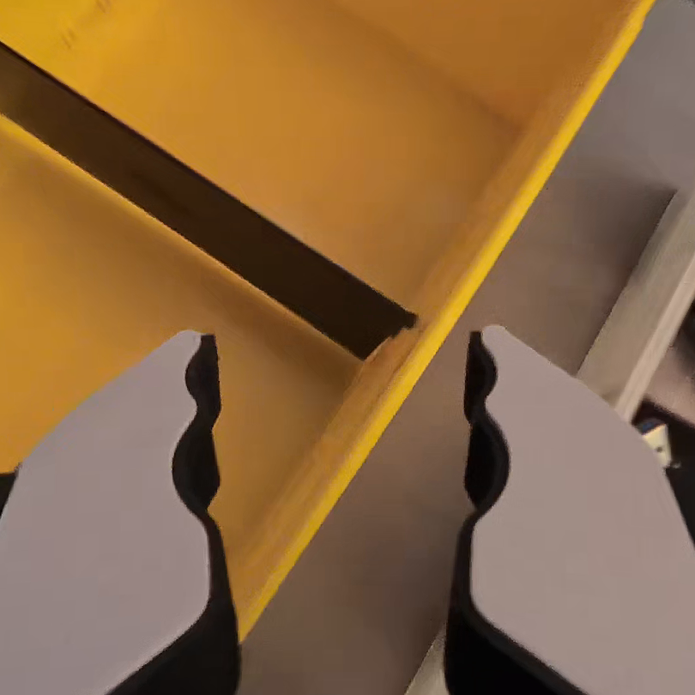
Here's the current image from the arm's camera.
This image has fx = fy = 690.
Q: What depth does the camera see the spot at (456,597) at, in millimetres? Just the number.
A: 77
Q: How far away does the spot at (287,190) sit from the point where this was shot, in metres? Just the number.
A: 0.296
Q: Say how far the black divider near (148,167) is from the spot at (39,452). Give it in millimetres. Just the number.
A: 156
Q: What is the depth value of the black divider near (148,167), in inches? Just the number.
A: 9.1
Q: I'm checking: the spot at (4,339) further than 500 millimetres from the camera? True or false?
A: False.
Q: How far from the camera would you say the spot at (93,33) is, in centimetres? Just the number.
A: 30.5
